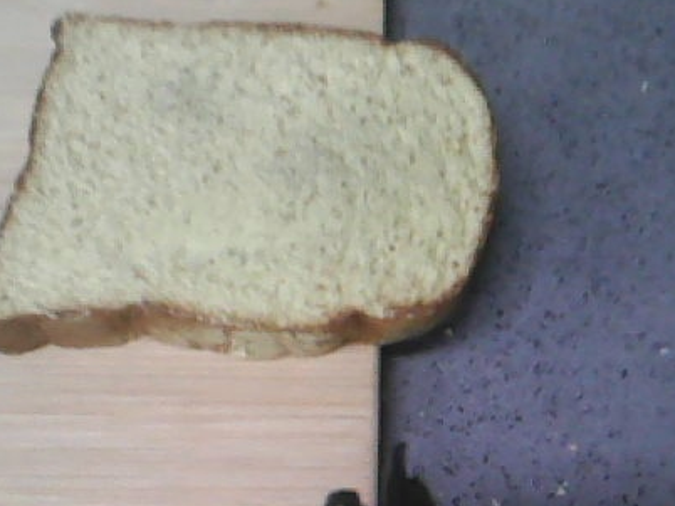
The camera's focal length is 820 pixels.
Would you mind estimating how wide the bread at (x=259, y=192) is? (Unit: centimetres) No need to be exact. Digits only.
14
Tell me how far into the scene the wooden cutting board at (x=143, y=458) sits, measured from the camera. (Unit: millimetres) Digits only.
226
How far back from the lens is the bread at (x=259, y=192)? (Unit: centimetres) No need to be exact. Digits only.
24
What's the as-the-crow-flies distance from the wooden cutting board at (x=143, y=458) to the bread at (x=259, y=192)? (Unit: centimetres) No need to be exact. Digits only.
8
